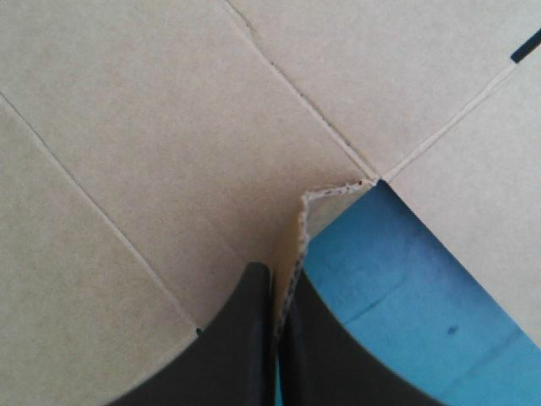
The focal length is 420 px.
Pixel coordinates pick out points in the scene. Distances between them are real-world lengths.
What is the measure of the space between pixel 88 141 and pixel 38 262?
2.63 inches

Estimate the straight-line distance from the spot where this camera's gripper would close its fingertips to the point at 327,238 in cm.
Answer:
7.7

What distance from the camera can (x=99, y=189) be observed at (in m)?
0.200

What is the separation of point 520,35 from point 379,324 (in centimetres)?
13.9

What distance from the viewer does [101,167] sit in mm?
198

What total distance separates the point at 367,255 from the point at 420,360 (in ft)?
0.186

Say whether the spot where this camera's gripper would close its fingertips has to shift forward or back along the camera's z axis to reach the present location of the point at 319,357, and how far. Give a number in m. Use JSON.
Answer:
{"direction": "back", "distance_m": 0.049}

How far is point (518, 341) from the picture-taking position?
0.193m

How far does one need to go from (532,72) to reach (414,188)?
0.218 feet

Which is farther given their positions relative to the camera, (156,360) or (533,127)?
(156,360)

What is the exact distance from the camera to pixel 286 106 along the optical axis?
0.186m

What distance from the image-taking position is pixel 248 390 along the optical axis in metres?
0.062

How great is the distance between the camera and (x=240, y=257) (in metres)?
0.197

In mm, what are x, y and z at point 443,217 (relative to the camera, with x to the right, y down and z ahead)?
(78, 15, 188)

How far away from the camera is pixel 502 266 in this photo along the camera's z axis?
0.189 metres

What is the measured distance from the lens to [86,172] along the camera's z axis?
7.85 inches

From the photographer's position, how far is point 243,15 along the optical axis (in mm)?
183

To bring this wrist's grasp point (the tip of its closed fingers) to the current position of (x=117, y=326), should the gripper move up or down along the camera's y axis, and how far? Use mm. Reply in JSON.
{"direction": "down", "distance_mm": 38}

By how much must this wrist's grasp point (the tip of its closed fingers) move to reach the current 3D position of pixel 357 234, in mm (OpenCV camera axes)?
(39, -8, 71)

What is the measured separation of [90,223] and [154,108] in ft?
0.210

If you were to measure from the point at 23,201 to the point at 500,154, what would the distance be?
8.74 inches

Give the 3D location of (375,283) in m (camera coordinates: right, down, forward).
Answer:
(0.050, 0.047, 0.196)

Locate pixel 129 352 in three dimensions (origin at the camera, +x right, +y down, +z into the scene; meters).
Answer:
(-0.070, 0.085, 0.212)
